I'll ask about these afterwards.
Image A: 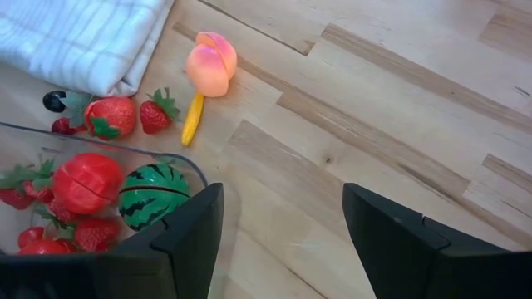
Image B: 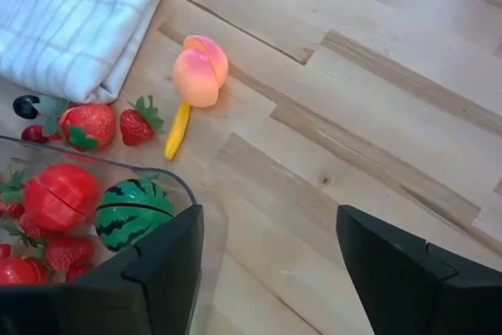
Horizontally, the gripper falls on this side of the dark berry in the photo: right
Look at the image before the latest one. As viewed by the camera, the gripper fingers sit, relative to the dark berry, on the right.
